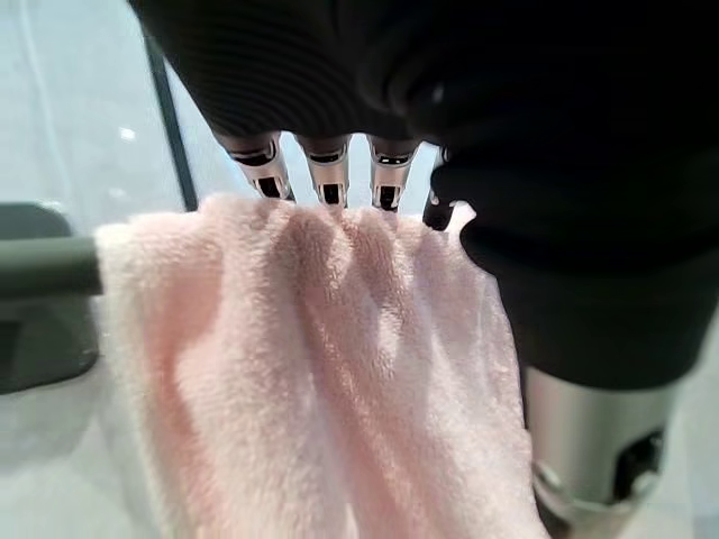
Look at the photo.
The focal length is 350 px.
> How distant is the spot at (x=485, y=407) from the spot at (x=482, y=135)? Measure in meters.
0.168
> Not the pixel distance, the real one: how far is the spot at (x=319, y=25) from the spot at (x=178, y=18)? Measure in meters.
0.027
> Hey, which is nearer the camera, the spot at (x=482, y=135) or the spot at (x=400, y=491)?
spot at (x=482, y=135)
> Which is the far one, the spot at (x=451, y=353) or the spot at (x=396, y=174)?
spot at (x=451, y=353)
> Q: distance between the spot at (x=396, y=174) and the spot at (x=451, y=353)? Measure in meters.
0.099
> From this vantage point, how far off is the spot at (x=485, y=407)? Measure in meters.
0.194
